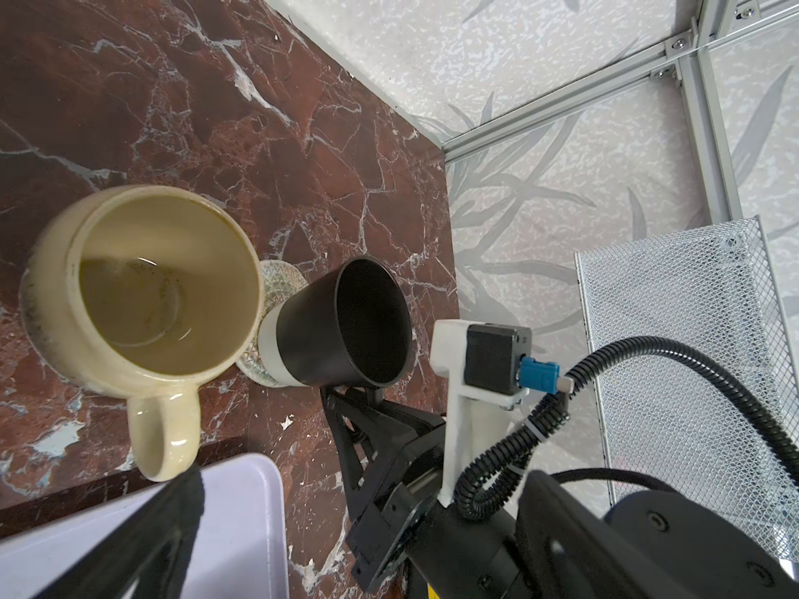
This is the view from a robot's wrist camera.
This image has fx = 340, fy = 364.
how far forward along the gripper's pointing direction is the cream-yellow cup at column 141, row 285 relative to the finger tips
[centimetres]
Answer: 14.0 centimetres
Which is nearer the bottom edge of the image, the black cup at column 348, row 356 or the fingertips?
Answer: The fingertips
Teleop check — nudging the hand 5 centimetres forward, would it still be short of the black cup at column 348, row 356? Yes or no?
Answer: Yes
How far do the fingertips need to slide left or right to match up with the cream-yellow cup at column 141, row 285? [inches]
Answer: Left 5.5 inches
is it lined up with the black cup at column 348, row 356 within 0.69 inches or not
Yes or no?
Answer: No
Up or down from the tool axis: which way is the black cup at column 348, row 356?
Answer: Down
